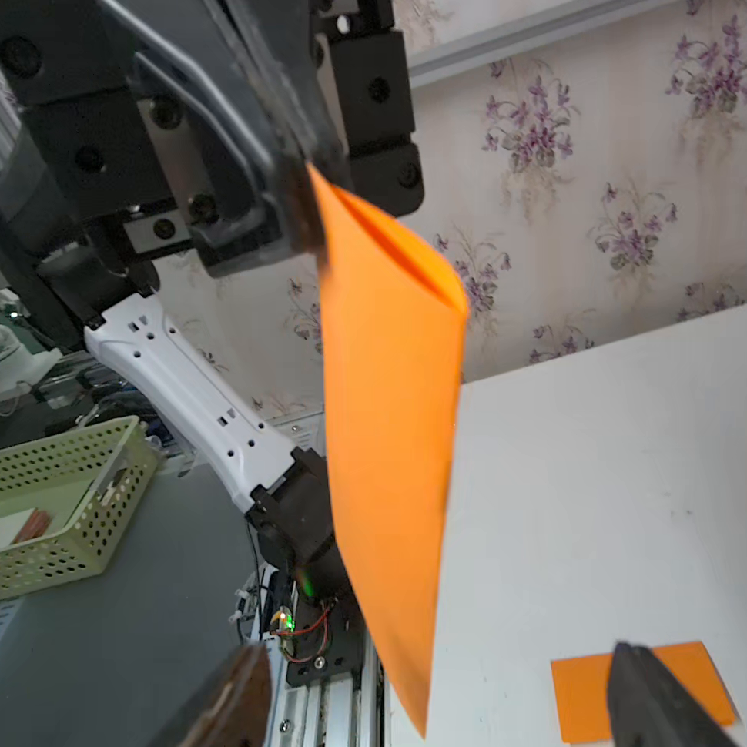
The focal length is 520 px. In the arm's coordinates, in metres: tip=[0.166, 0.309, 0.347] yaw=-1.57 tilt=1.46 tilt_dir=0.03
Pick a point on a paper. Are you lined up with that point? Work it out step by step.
Paper: at (396, 311)
Going straight down, the gripper lands at: (432, 673)
Error right in the image ≈ 0.011 m, ignoring height (the point only appears left of the landing spot because of the viewpoint)
Error up in the image ≈ 0.005 m
Image right, in the arm's axes = (cos(yaw), sin(yaw)) = (cos(-1.57), sin(-1.57)) = (0.001, -1.000)
Image up, in the arm's axes = (-sin(yaw), cos(yaw)) = (1.000, 0.001)
Move = error right * image right + error up * image up = 0.011 * (0.001, -1.000) + 0.005 * (1.000, 0.001) = (0.005, -0.011) m
New position = tip + move = (0.166, 0.309) + (0.005, -0.011) = (0.171, 0.298) m
Distance to move = sqrt(0.005^2 + (-0.011)^2) = 0.012 m
Lined up (within 0.02 m)? 0.012 < 0.02, so yes
